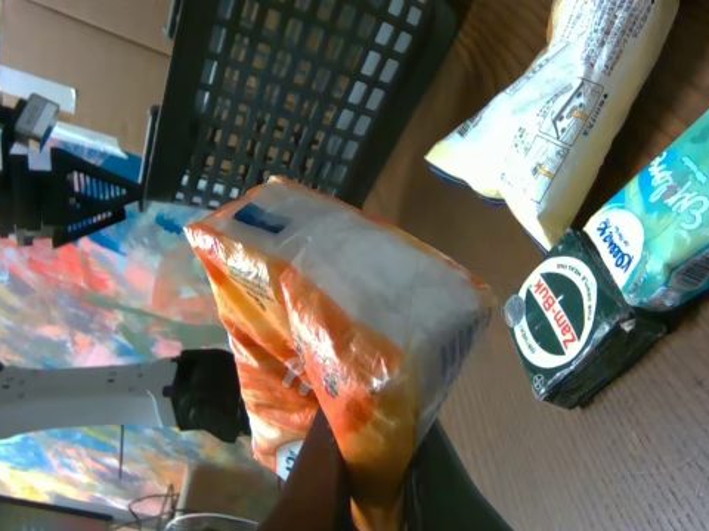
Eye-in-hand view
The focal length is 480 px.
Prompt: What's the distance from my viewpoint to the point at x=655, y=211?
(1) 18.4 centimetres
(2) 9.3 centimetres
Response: 1

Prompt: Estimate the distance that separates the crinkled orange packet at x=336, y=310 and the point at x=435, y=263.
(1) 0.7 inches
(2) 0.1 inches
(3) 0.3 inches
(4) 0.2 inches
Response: 1

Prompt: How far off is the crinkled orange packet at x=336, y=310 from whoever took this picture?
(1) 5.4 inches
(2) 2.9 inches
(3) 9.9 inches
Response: 2

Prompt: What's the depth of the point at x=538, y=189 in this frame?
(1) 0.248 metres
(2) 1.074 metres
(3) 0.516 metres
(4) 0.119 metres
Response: 1

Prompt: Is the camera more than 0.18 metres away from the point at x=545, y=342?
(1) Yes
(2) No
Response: 1

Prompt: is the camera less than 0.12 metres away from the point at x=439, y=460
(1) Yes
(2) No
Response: 1

